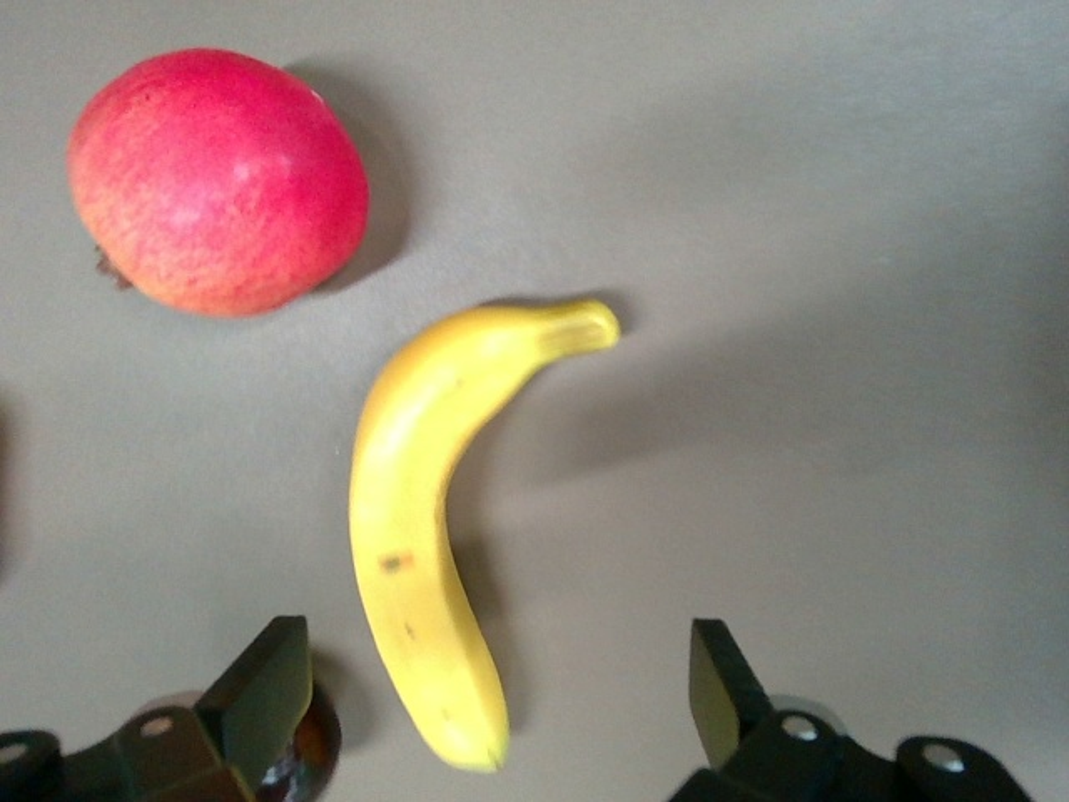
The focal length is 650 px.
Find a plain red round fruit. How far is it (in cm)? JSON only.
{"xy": [217, 174], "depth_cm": 16.1}
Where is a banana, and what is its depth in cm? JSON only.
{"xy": [446, 383], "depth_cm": 20.7}
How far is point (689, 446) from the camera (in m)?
0.239
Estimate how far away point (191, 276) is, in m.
0.173
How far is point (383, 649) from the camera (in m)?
0.233
